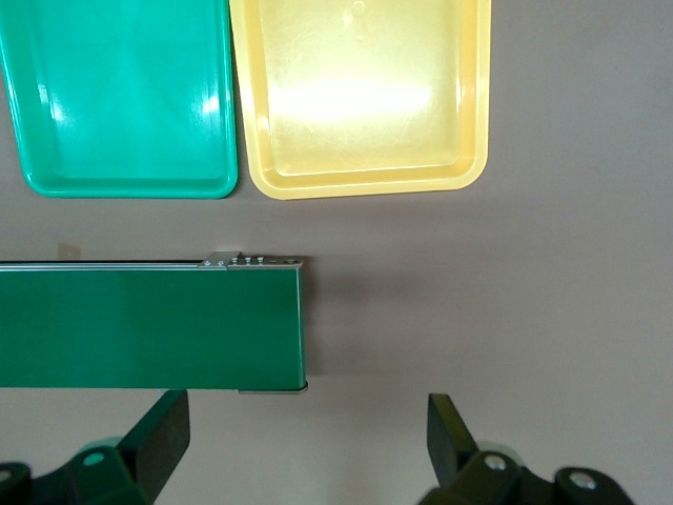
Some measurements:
which direction should the robot hand go, and how much, to face the yellow tray at (x=365, y=94) straight on
I need it in centimeters. Format: JSON Count right and up as positive. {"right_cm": 4.3, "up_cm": 20.4}
In which direction and by how much should the end effector translate sideways to align with the green tray at (x=206, y=325)? I need it in centimeters. Format: JSON Positive means right. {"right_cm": -13.7}
How far forward of the tool tip is the yellow tray at (x=365, y=94), along the tool axis? I need it in centimeters. Format: JSON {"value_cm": 31.8}
